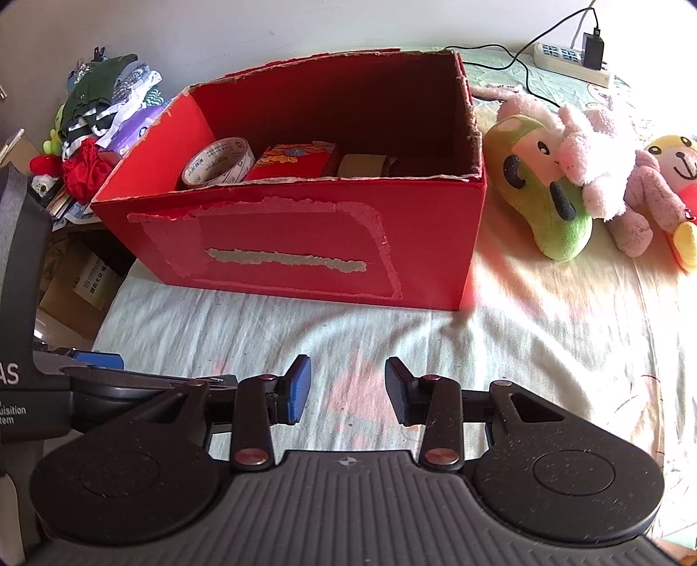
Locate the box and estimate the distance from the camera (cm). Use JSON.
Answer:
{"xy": [305, 244], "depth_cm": 19.9}

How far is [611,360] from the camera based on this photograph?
19.3cm

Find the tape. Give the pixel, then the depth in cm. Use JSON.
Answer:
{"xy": [219, 162], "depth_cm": 35.7}

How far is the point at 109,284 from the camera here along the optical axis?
117.3cm

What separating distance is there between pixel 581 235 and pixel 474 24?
562 mm

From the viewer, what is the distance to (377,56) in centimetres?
24.7

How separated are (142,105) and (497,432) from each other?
807 millimetres

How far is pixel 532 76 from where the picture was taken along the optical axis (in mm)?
434

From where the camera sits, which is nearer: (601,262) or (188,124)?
(601,262)

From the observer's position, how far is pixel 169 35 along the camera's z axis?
22.55 inches

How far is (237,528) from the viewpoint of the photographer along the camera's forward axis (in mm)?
37

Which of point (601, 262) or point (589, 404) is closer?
point (589, 404)

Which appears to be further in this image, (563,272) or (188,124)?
(188,124)

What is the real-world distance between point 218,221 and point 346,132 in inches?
8.07

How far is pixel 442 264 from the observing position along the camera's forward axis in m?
0.190

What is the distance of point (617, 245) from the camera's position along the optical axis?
0.237 metres

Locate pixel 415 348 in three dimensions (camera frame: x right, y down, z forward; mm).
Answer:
(49, 49, 236)

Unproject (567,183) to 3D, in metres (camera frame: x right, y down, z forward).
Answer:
(0.173, -0.078, 0.207)

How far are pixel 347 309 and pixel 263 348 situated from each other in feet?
0.253
